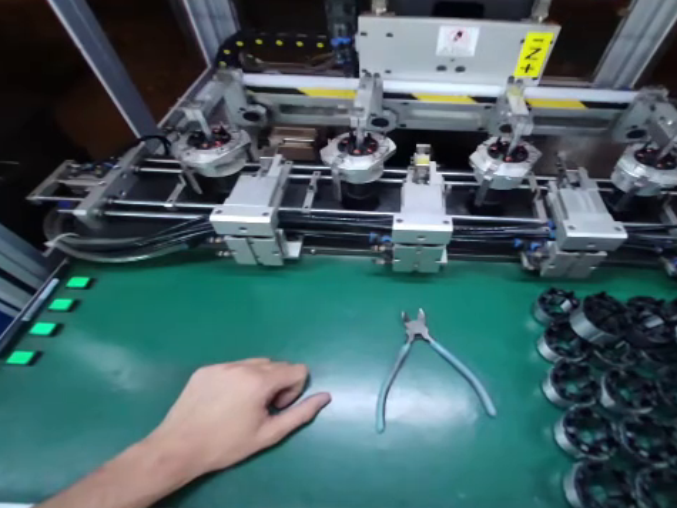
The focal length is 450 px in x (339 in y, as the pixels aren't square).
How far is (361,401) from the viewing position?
51.4 cm

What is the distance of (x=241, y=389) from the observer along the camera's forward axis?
0.476 metres

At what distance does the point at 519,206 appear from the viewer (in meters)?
0.619

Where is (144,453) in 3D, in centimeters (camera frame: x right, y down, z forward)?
(-15.2, 20.7, 45.8)

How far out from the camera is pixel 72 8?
615 millimetres

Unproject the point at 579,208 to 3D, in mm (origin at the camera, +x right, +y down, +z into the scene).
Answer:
(262, -62, 454)

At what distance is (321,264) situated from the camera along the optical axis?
0.625 m

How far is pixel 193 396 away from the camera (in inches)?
19.21

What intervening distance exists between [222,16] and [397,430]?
1136 millimetres

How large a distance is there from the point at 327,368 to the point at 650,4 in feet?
3.794

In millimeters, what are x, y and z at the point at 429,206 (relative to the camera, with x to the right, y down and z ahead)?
(98, -66, 465)

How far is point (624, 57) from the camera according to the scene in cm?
92.8

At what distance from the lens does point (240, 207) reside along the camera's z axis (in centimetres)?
48.2

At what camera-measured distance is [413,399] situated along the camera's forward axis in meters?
0.512

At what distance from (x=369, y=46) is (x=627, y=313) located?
512 millimetres

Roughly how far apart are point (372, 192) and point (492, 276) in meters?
0.225
